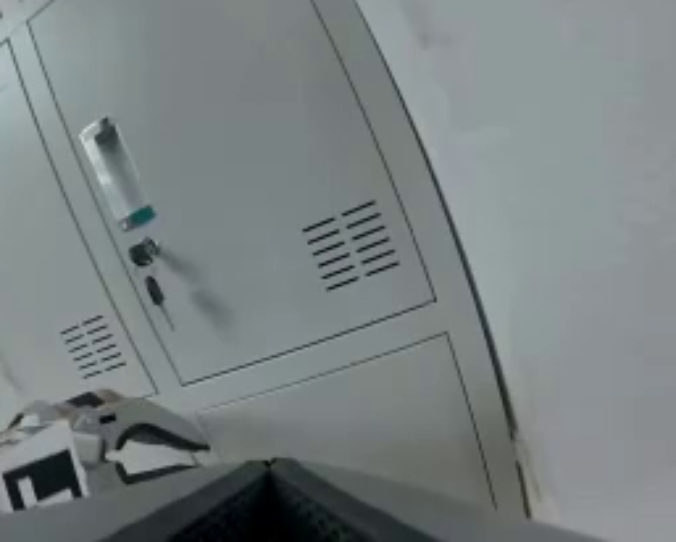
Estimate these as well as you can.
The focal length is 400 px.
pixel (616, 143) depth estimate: 20.7 cm
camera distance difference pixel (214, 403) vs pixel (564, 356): 13.2 cm
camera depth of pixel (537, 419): 28.8 cm
